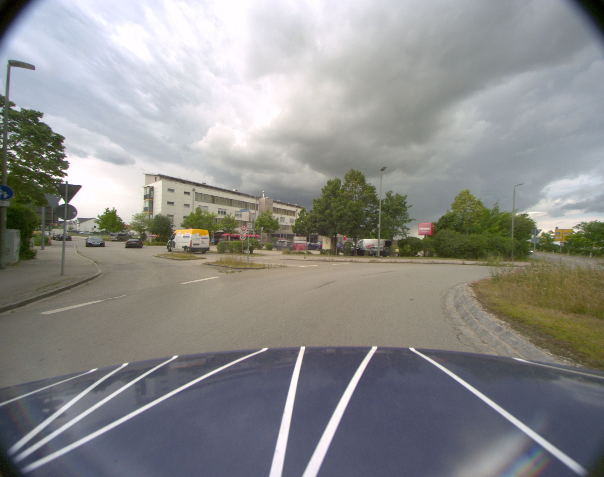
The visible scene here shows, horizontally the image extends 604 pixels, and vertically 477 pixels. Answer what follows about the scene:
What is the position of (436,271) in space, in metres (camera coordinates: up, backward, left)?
(-1.85, -12.78, -8.04)

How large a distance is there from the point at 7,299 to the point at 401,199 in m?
25.9

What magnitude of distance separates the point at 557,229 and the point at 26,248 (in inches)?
4131

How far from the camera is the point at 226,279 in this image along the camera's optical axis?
861cm

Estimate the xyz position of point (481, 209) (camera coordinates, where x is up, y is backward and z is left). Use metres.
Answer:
(4.05, -27.90, -23.46)

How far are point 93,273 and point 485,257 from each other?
29.9m

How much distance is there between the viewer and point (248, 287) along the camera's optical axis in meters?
7.28

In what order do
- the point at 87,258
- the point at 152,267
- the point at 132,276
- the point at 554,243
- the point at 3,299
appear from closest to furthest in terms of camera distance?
1. the point at 3,299
2. the point at 132,276
3. the point at 152,267
4. the point at 87,258
5. the point at 554,243

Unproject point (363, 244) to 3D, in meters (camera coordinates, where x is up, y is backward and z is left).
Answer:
(-0.47, -26.82, -7.62)

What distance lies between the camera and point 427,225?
1048 inches

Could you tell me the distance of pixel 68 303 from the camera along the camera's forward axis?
17.6 ft

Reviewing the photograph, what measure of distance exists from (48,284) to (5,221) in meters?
7.83

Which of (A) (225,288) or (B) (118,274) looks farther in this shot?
(B) (118,274)

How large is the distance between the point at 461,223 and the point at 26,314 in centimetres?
3338

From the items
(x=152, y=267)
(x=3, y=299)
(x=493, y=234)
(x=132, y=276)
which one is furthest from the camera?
(x=493, y=234)

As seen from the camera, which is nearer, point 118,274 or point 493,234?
point 118,274

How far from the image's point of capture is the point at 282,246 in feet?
101

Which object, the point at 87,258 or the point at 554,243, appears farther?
the point at 554,243

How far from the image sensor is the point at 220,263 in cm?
1252

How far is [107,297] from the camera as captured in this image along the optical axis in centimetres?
592

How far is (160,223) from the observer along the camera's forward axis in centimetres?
3712

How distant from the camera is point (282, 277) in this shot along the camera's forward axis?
918 centimetres

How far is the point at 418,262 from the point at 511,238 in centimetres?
1397
